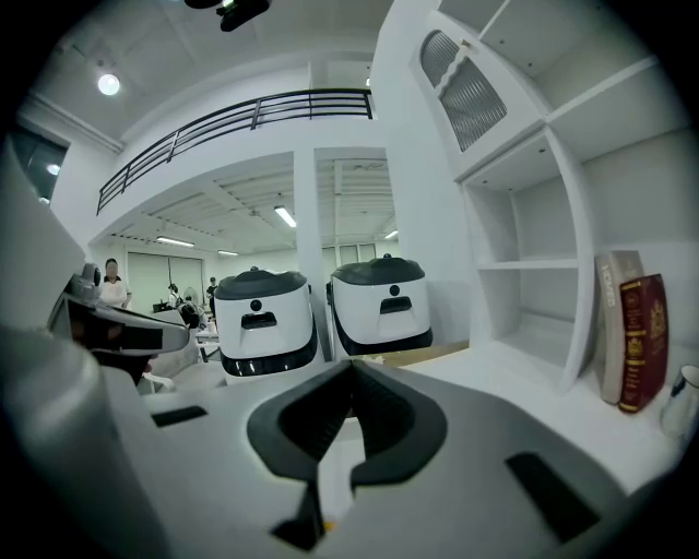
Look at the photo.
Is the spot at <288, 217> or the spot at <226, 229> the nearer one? spot at <288, 217>
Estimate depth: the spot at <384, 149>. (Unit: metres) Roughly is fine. 1.59
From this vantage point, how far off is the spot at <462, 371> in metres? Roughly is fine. 0.33
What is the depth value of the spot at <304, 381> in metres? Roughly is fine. 0.08
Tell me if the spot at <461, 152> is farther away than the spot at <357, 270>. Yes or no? no
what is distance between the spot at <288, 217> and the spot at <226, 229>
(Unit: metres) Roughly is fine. 2.21
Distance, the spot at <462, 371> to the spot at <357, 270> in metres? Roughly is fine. 0.63
